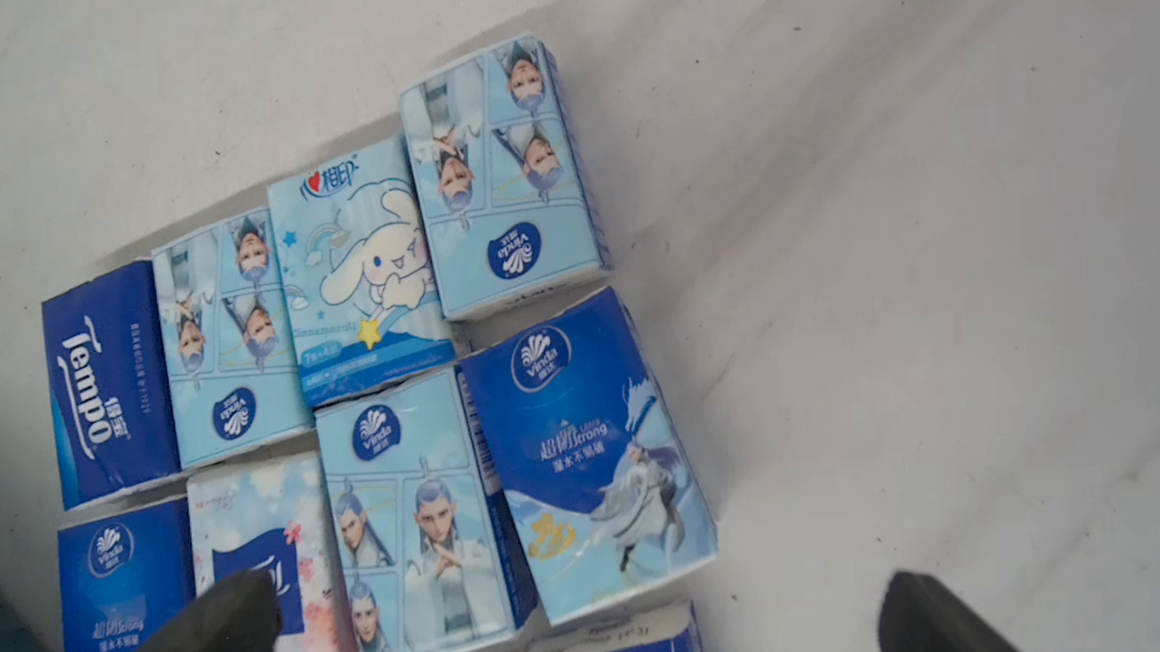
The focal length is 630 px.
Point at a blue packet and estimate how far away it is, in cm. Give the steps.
Location: (493, 150)
Endpoints: (463, 59), (530, 297)
Span in the image = sqrt((530 - 463)**2 + (297 - 59)**2) = 247 px
True span ~ 7.5 cm
Distance = focal length * true span / span in the image = 630 * 7.5 / 247 = 19.1 cm
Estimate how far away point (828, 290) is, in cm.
19.3
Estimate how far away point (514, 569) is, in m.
0.188
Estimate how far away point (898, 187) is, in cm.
19.1
